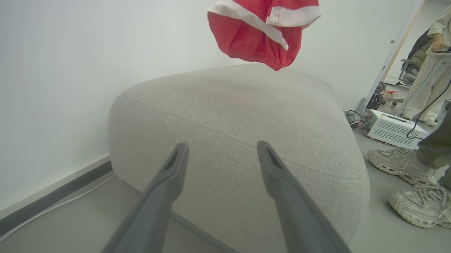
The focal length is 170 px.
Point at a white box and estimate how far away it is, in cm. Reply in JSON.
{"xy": [395, 128], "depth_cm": 103.3}
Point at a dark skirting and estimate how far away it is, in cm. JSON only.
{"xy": [52, 197], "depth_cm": 45.8}
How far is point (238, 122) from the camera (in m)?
0.306
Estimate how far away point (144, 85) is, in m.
0.406
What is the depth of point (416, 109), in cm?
158.3
